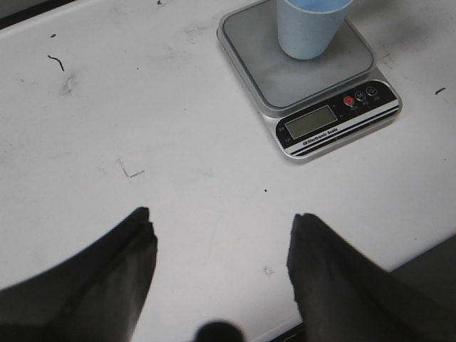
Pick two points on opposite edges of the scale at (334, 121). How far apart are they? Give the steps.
Real span: about 14.5 cm
Edges: (254, 98), (362, 38)
Span in the image = sqrt((362 - 254)^2 + (98 - 38)^2) = 124 px
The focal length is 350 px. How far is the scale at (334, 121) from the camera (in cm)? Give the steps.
Distance = focal length * real span / span in the image = 350 * 14.5 / 124 = 40.9 cm
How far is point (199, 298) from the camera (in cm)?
33.4
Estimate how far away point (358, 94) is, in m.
0.39
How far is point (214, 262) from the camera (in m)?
0.35
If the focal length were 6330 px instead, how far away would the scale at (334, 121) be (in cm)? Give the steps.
Distance = focal length * real span / span in the image = 6330 * 14.5 / 124 = 740.2 cm
